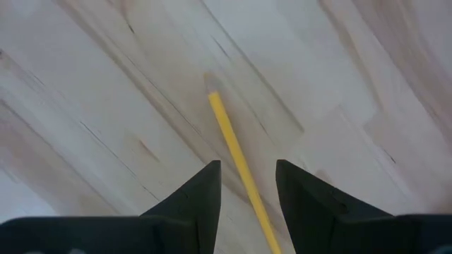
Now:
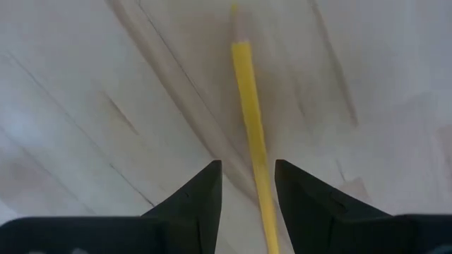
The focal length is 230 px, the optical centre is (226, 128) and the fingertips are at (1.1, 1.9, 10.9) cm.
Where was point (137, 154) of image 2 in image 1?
[160, 177]
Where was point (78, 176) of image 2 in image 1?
[120, 196]
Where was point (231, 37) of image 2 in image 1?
[206, 90]
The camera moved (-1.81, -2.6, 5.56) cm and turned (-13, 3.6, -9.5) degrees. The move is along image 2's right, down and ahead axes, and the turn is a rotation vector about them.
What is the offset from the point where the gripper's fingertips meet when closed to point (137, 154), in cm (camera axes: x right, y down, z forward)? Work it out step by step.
Match in image 1: (160, 177)
Lens distortion: small
Corrected for the turn = (160, 177) rotated by (13, -3.6, 9.5) degrees = (142, 112)
Disparity in y = 112 - 154 = -42 px
Pixels from centre = 112 - 128 = -16 px
Depth = (focal length · move down - pixels from centre · move ahead) / disparity = (230 · (-2.6) - (-16) · 5.56) / (-42) = (-598 - (-88.96)) / (-42) = -509.04 / (-42) = 12.1 cm
Right of the camera = (x - centre x) · depth / focal length = (137 - 226) · 12.1 / 230 = -4.7 cm
Down from the camera = (y - centre y) · depth / focal length = (154 - 128) · 12.1 / 230 = 1.4 cm
From the fingertips = (right, down, depth) - fingertips = (-4.7, 1.4, 12.1) - (1.1, 1.9, 10.9) = (-5.8, -0.5, 1.2) cm
Would closing now pinch that exact spot? no
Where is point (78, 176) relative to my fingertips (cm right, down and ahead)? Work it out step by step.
Match in image 1: (120, 196)
Lens distortion: small
Corrected for the turn = (120, 196) rotated by (13, -3.6, 9.5) degrees = (100, 124)
Disparity in y = 124 - 176 = -52 px
Pixels from centre = 124 - 128 = -4 px
Depth = (focal length · move down - pixels from centre · move ahead) / disparity = (230 · (-2.6) - (-4) · 5.56) / (-52) = (-598 - (-22.24)) / (-52) = -575.76 / (-52) = 11.1 cm
Right of the camera = (x - centre x) · depth / focal length = (78 - 226) · 11.1 / 230 = -7.1 cm
Down from the camera = (y - centre y) · depth / focal length = (176 - 128) · 11.1 / 230 = 2.3 cm
From the fingertips = (right, down, depth) - fingertips = (-7.1, 2.3, 11.1) - (1.1, 1.9, 10.9) = (-8.2, 0.4, 0.2) cm
Would closing now pinch that exact spot? no
